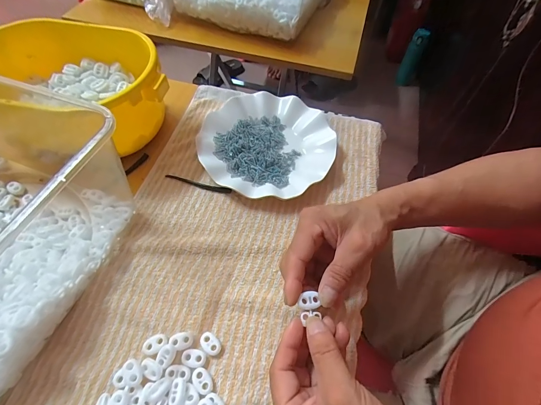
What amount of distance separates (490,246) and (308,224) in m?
0.314

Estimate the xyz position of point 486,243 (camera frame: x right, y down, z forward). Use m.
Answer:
(0.306, 0.058, 0.419)

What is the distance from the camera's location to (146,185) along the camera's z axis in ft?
1.255

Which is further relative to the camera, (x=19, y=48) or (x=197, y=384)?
(x=19, y=48)

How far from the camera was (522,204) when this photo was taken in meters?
0.321

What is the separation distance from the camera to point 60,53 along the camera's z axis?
1.397 ft

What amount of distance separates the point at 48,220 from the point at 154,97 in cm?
19.0

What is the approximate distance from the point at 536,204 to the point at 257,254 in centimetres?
30.8

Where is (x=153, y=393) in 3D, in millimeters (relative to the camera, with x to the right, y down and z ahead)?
(-97, 159, 246)

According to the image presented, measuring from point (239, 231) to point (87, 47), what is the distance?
1.142 ft

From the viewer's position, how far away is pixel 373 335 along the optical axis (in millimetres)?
415

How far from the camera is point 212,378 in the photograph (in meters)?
0.269

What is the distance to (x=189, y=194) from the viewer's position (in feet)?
1.232

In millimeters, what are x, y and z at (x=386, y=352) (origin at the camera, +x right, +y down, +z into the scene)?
(164, 213, 420)

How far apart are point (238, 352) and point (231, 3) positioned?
56.5 cm

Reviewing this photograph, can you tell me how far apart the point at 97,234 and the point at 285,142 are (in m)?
0.261

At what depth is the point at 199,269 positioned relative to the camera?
1.065 ft

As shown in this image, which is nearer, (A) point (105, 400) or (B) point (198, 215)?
(A) point (105, 400)

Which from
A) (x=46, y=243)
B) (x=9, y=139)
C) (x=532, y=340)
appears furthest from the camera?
(x=9, y=139)

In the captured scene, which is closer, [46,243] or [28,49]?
[46,243]

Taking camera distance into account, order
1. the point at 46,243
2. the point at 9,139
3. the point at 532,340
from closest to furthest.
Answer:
the point at 532,340
the point at 46,243
the point at 9,139

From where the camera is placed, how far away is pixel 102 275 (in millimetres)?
318

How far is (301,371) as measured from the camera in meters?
0.253
